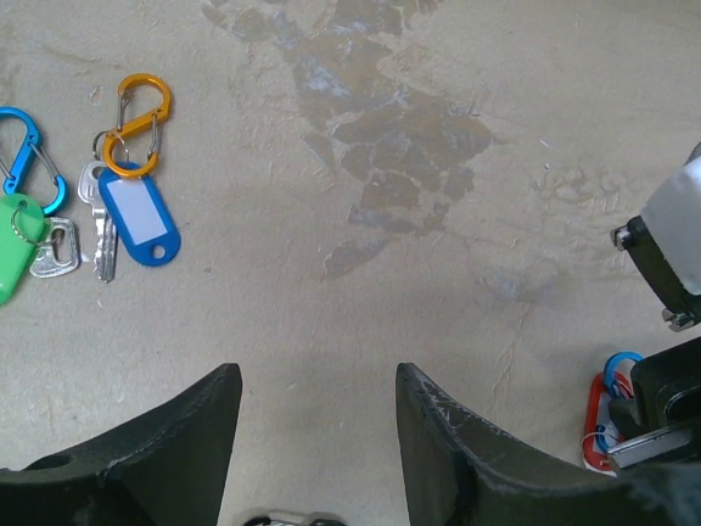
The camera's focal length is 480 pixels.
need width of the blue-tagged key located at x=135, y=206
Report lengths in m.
0.022 m
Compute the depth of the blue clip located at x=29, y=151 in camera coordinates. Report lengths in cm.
19.7 cm
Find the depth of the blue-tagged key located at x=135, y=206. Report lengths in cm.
20.3 cm
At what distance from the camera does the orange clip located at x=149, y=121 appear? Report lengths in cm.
20.9 cm
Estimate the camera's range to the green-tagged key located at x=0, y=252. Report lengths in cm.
18.9 cm
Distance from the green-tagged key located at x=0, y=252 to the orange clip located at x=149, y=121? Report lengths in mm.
82 mm
